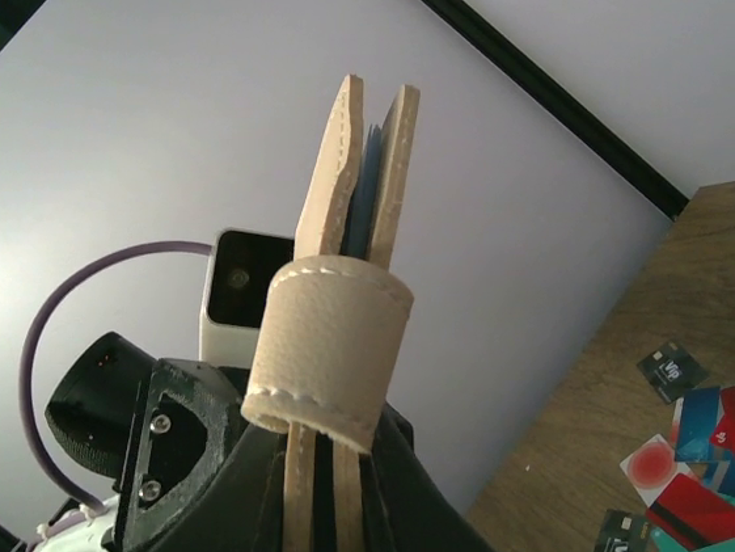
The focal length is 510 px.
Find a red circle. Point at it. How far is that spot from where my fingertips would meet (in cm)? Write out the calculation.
Where the fingertips would meet: pixel (321, 428), depth ~ 9.5 cm
Red circle: pixel (651, 467), depth ~ 51.8 cm
Ahead = object depth - fingertip depth = 51.8 - 9.5 = 42.3 cm
Right of the fingertips ~ 34.5 cm
Down from the fingertips ~ 19.5 cm
Total distance = sqrt(ahead**2 + right**2 + down**2) = sqrt(42.3**2 + 34.5**2 + 19.5**2) = 58.0 cm
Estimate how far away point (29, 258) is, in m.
0.726
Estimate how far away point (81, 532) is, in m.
0.367
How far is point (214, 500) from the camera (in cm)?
5.9
